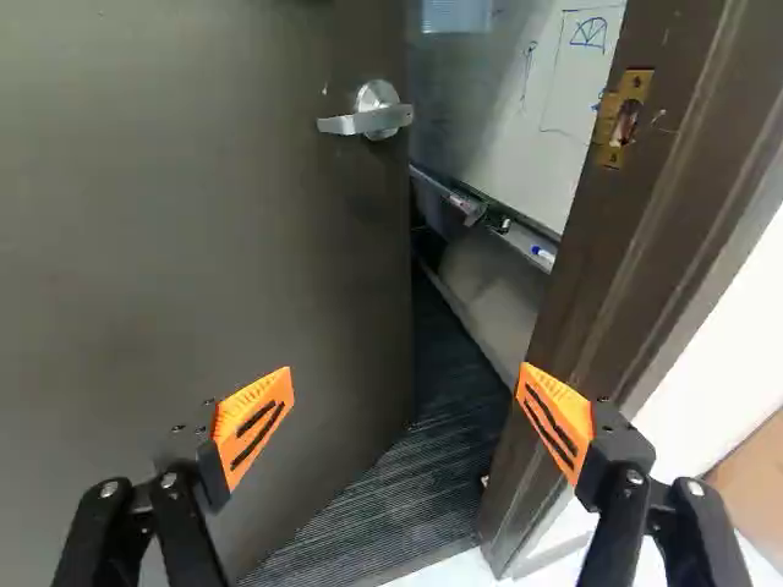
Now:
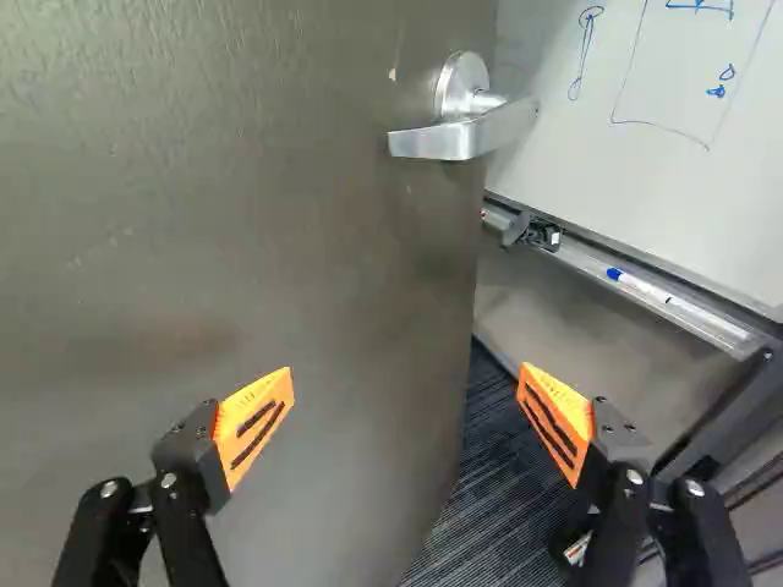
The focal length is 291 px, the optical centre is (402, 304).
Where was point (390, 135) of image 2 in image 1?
[319, 120]
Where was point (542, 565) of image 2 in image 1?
[468, 492]
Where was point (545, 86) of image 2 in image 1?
[504, 100]
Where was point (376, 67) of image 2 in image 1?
[310, 87]
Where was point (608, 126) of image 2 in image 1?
[538, 133]
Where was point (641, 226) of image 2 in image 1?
[557, 212]
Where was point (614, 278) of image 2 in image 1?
[535, 253]
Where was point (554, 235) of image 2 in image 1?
[506, 221]
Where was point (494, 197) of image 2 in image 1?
[473, 190]
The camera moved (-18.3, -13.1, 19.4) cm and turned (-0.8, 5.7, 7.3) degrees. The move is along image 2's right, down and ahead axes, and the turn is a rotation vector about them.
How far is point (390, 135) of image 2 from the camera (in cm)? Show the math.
In image 1: (319, 120)
Lens distortion: small
With the camera's turn undone = (319, 120) rotated by (0.8, -5.7, -7.3) degrees = (261, 122)
Parallax in x = 261 − 390 = -129 px
Pixels from centre = 261 − 402 = -141 px
Depth = (focal length × move right − pixels from centre × move ahead) ÷ parallax = (291 × (-18.3) − (-141) × 19.4) ÷ (-129) = (-5325.3 − (-2735.4)) ÷ (-129) = -2589.9 ÷ (-129) = 20.1 cm
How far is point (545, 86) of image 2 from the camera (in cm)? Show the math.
In image 1: (504, 100)
Lens distortion: small
With the camera's turn undone = (504, 100) rotated by (0.8, -5.7, -7.3) degrees = (447, 90)
Parallax in x = 447 − 545 = -98 px
Pixels from centre = 447 − 402 = 45 px
Depth = (focal length × move right − pixels from centre × move ahead) ÷ parallax = (291 × (-18.3) − 45 × 19.4) ÷ (-98) = (-5325.3 − 873) ÷ (-98) = -6198.3 ÷ (-98) = 63.2 cm
